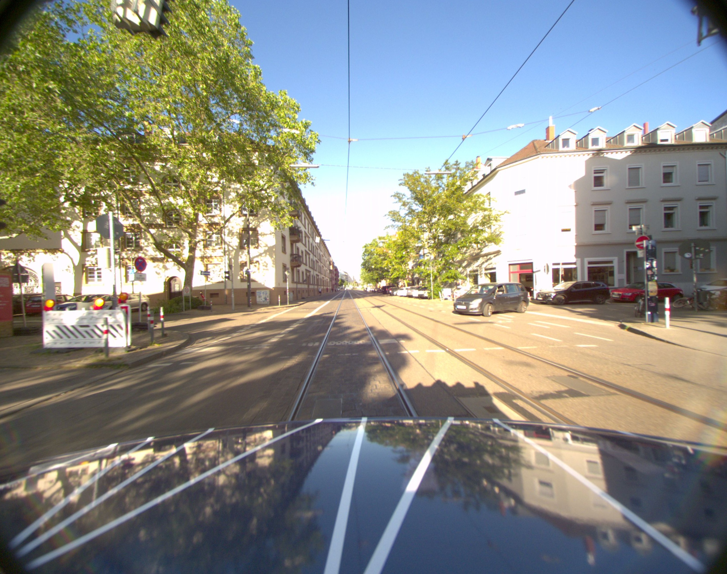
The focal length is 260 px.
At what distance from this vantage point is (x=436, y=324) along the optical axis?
1087 cm

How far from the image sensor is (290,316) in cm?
1520

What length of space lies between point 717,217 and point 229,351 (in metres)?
35.8

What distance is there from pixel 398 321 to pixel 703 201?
28386mm

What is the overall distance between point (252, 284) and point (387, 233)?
80.6ft

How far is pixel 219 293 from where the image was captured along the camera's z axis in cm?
2437

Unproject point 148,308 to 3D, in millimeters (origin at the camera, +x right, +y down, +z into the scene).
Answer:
(-17762, 1516, 20938)

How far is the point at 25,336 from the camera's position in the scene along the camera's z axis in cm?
1010

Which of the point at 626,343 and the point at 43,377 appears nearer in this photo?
the point at 43,377

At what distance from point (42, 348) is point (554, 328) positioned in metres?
16.7

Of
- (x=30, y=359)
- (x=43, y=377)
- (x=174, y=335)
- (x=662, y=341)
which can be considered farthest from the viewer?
(x=174, y=335)

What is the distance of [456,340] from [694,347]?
550cm

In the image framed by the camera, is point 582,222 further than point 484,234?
No

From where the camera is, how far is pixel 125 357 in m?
6.37

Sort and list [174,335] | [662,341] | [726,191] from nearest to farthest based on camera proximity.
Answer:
[662,341] < [174,335] < [726,191]

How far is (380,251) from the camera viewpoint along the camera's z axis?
40.4m

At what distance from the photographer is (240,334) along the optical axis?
988cm

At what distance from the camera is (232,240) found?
24387 mm

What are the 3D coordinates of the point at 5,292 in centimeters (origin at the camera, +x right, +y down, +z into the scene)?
(-1348, 9, 956)

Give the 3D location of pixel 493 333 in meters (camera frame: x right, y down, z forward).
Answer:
(4.30, 1.45, 8.56)

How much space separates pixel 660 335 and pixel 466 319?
585 cm

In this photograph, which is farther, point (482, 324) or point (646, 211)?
point (646, 211)

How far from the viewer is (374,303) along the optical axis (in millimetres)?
24322
